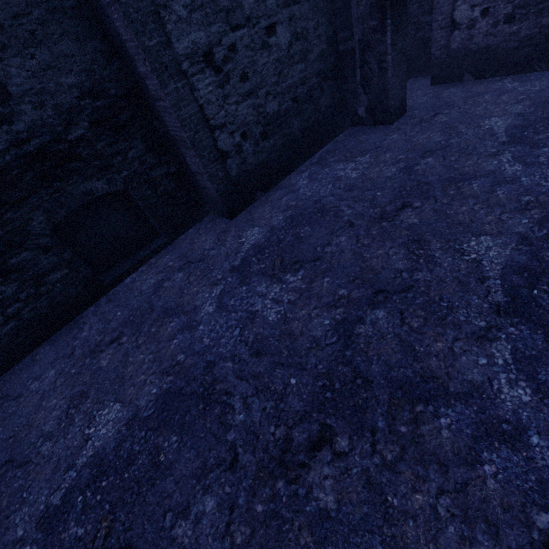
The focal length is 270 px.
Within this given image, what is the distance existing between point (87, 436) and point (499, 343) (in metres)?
4.27

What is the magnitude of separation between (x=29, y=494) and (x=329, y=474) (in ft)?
10.2

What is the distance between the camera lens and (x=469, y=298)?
8.92ft

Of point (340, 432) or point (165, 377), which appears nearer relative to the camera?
point (340, 432)

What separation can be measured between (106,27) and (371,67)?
481 cm

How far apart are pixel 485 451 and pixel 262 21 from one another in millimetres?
6363

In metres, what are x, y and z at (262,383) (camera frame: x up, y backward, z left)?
(-1.12, -2.82, 0.12)

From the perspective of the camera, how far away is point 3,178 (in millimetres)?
3723

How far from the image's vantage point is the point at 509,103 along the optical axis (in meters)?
5.12

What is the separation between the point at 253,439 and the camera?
97.1 inches

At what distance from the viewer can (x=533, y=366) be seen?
2156 millimetres

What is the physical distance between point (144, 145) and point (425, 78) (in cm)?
771

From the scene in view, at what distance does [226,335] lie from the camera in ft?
11.3

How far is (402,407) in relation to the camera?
7.40ft

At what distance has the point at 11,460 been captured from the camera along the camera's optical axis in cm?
319

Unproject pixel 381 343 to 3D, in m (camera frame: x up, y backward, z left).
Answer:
(-0.68, -2.70, -1.05)

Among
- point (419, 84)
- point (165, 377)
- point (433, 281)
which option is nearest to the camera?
point (433, 281)

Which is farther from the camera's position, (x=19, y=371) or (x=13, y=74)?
(x=19, y=371)

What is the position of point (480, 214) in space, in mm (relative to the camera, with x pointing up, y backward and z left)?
(760, -3449, -2592)

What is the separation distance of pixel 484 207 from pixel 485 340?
199 cm

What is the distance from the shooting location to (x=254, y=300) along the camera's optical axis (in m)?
3.71

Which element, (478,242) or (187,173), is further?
(187,173)

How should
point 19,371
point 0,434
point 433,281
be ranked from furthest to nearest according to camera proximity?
1. point 19,371
2. point 0,434
3. point 433,281
